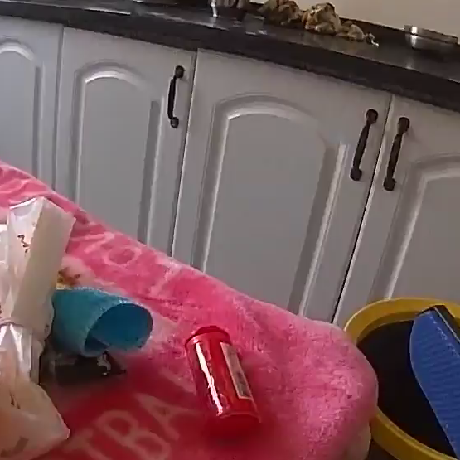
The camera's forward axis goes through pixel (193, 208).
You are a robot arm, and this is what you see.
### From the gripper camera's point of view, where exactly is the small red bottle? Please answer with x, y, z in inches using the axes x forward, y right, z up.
(12.2, 0.7, -5.1)

